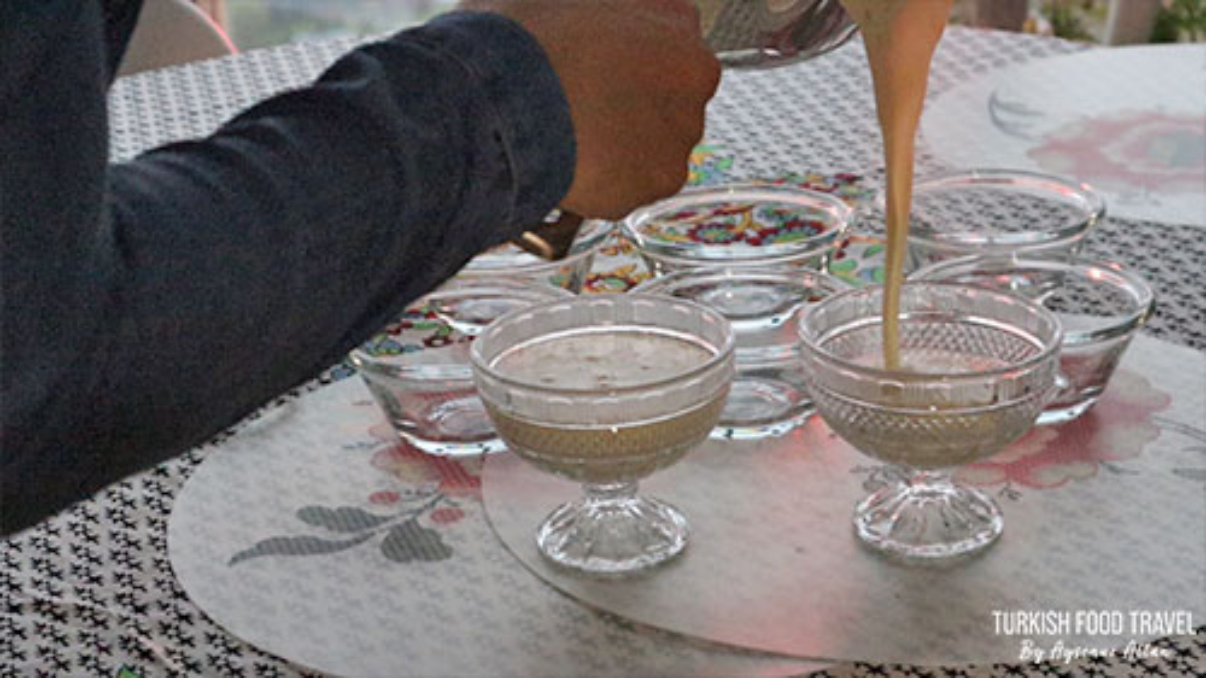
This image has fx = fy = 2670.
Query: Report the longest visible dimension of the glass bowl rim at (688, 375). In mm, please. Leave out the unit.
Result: 95
